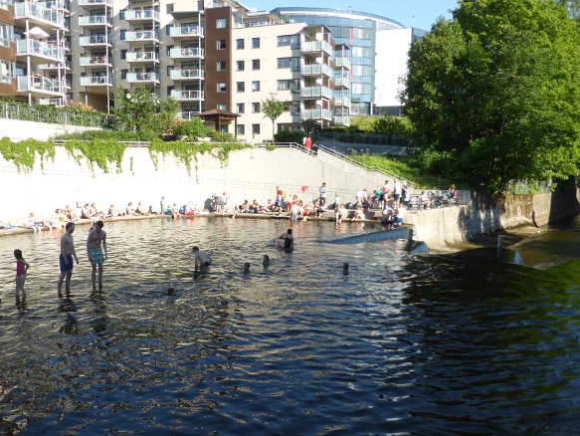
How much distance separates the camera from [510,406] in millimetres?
10556

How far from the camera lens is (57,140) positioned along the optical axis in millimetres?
40200

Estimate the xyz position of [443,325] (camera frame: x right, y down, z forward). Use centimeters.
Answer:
(430, 303, 1608)

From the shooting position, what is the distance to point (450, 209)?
117ft

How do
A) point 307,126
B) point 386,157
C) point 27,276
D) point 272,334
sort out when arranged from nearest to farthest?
point 272,334 → point 27,276 → point 386,157 → point 307,126

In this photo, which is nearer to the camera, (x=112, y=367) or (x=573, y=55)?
(x=112, y=367)

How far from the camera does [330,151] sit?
49.7 metres

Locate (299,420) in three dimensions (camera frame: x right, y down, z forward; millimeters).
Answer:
(163, 3490, 9583)

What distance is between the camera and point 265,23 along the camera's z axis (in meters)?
74.7

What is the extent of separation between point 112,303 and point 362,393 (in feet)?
30.5

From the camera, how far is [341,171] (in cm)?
4613

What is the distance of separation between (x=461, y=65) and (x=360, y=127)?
31.6m

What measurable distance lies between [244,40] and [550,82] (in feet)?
146

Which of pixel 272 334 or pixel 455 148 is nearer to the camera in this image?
pixel 272 334

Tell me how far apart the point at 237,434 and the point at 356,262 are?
1687 centimetres

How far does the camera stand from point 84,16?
7370cm

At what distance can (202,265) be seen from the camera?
21.8 meters

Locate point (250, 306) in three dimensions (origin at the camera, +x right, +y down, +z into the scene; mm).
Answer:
(-1246, 2731, 17186)

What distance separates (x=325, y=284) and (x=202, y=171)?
1203 inches

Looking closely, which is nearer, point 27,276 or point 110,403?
point 110,403

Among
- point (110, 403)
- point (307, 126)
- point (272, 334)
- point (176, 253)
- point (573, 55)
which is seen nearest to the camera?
point (110, 403)

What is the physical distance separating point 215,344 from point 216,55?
6438 cm

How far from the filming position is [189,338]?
13.8 metres
